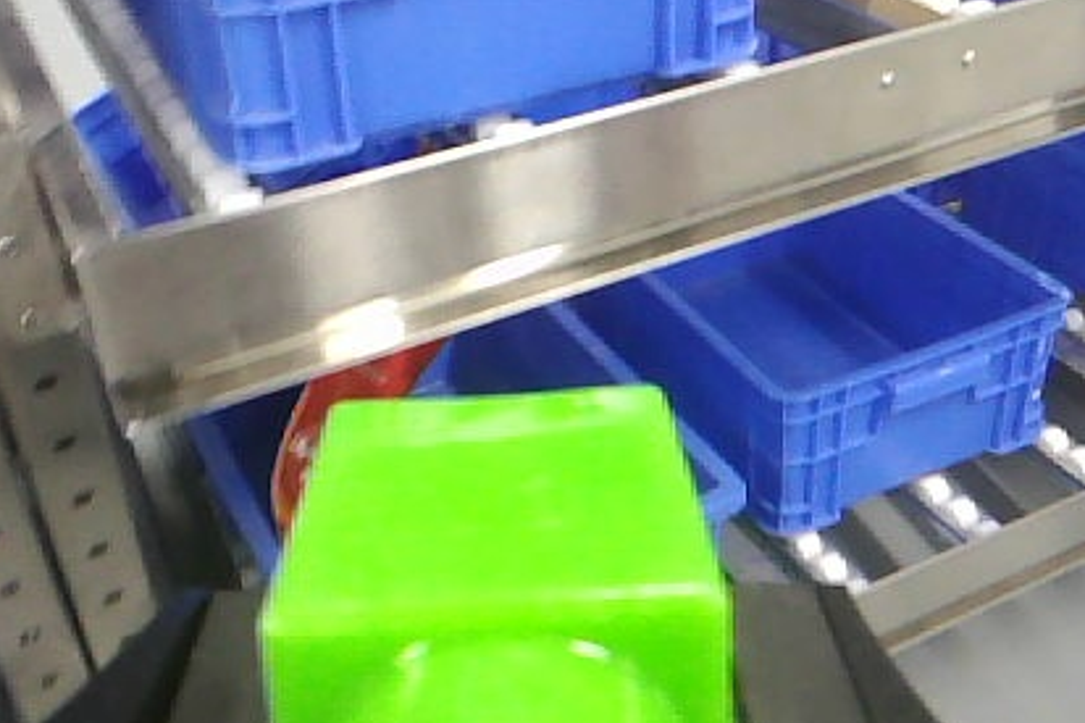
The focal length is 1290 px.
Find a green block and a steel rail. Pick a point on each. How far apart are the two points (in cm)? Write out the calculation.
Green block: at (482, 521), depth: about 10.2 cm
Steel rail: at (731, 151), depth: about 69.3 cm
Offset across the image: about 16.4 cm
Depth offset = 69.3 - 10.2 = 59.1 cm
Straight-line distance = sqrt(offset across the image^2 + depth offset^2) = sqrt(16.4^2 + 59.1^2) = 61.3 cm
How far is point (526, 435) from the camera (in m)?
0.11
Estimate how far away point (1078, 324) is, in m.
1.43
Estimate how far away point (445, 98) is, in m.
0.69
